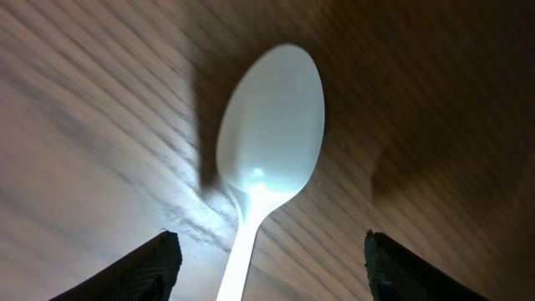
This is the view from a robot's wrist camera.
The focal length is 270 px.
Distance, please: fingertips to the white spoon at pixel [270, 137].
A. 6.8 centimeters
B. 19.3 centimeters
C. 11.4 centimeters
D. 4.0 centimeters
D. 4.0 centimeters

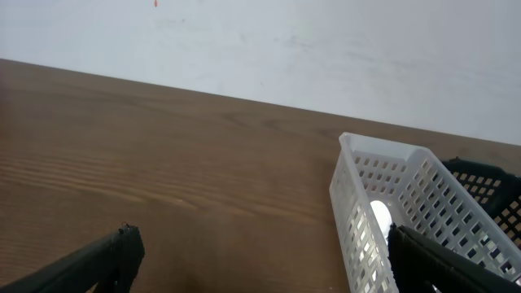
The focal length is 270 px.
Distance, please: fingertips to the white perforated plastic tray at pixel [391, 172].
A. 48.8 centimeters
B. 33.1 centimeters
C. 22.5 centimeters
B. 33.1 centimeters

